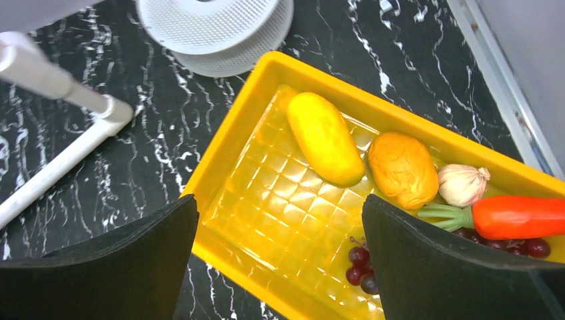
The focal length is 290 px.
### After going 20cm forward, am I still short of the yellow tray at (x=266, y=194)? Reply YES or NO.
NO.

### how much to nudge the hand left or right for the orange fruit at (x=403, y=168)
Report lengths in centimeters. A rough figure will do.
13cm to the right.

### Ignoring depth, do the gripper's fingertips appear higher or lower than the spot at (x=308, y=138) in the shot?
Lower.

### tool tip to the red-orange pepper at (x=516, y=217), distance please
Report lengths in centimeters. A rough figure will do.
25cm.

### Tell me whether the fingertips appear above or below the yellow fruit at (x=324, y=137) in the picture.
Below.

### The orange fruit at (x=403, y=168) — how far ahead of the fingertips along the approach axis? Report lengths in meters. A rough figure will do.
0.10m.

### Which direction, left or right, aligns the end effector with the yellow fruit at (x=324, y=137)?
Right.

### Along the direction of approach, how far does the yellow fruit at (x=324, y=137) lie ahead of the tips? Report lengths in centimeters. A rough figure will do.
14cm.

